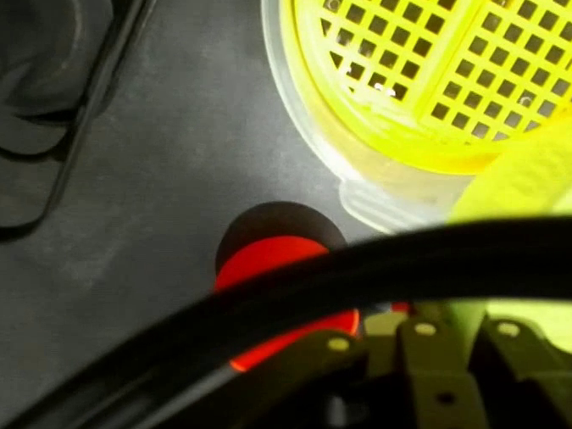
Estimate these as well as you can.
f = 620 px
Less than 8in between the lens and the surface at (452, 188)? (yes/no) No
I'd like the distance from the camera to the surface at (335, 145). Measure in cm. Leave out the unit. 25.0
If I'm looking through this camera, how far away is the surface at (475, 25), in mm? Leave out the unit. 269
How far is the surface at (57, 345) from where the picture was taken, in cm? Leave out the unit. 38.2
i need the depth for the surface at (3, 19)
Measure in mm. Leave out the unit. 207
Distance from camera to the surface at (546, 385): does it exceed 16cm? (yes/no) No
